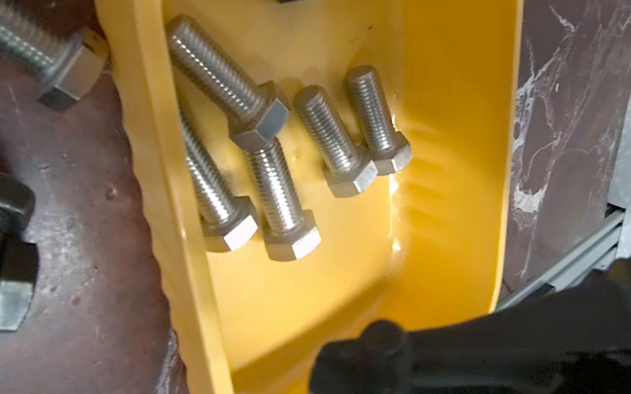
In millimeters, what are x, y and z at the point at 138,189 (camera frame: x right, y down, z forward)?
(-64, -3, 189)

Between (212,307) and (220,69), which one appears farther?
(220,69)

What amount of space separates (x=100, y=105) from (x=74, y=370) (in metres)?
0.092

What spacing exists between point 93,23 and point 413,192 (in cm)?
17.9

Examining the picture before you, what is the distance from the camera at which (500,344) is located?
11.4 centimetres

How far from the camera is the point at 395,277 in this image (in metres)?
0.297

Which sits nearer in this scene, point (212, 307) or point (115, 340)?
point (212, 307)

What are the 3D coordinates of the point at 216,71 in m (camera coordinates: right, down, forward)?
(-0.034, -0.042, 0.174)

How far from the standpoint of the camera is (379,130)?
0.239 meters

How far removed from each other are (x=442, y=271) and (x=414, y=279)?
1.9 centimetres

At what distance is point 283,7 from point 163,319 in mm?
129

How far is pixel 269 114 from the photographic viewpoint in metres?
0.184

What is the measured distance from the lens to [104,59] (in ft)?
0.488

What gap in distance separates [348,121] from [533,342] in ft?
0.492

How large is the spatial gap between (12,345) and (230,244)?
0.076m

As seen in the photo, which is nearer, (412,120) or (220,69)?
(220,69)

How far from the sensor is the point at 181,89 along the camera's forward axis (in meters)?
0.183

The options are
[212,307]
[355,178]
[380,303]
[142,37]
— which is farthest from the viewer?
[380,303]

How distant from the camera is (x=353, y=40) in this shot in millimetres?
229

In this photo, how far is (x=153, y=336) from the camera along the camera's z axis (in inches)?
8.37

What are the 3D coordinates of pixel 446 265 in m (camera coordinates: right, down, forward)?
(0.075, 0.035, 0.278)

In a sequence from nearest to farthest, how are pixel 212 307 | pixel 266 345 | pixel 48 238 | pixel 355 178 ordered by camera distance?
pixel 212 307
pixel 48 238
pixel 355 178
pixel 266 345

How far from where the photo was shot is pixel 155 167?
0.441ft
